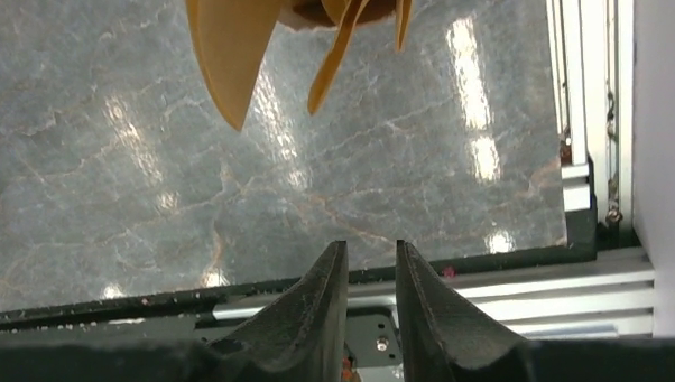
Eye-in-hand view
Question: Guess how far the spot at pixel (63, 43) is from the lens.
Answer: 0.351 m

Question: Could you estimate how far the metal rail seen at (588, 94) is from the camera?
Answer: 0.326 m

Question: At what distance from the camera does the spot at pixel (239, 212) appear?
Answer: 0.401 m

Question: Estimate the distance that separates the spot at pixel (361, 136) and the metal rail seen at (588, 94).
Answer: 0.162 m

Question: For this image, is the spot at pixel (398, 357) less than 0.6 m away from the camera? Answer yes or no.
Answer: Yes

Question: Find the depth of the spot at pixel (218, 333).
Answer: 0.472 m

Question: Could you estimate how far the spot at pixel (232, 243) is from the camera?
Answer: 0.421 m

